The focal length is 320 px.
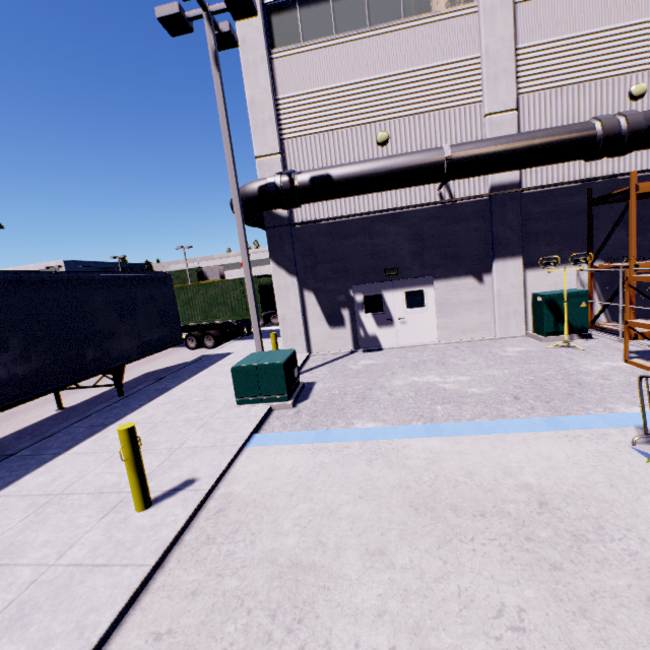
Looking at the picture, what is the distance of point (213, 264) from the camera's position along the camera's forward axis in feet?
236

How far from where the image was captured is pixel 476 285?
11.8 m

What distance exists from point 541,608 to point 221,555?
310 cm

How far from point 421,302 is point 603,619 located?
405 inches

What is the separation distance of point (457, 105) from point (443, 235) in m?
4.26

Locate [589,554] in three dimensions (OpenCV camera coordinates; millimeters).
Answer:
(2523, 2184, 3100)

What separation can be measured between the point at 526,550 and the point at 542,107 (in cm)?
1305

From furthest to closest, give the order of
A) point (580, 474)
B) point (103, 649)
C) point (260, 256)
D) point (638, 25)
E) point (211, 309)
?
point (260, 256) → point (211, 309) → point (638, 25) → point (580, 474) → point (103, 649)

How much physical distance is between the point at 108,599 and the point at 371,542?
2645 mm

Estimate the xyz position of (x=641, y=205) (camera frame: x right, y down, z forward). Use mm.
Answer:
(10464, -3947, 10750)

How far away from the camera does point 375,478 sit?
4.63 meters

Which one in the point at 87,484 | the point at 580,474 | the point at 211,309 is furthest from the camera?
the point at 211,309

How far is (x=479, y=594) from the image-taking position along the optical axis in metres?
2.85

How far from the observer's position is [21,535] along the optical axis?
13.8 feet

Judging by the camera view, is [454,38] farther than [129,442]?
Yes

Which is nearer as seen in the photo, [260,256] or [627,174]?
[627,174]

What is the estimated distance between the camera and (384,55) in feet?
36.2

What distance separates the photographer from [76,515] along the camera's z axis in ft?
14.7

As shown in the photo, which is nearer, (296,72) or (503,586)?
(503,586)

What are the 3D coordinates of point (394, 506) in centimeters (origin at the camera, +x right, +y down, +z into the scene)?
(87, 226, 404)

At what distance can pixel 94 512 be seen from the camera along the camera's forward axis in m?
4.50

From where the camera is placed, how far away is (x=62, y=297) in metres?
8.16

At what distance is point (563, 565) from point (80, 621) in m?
4.46
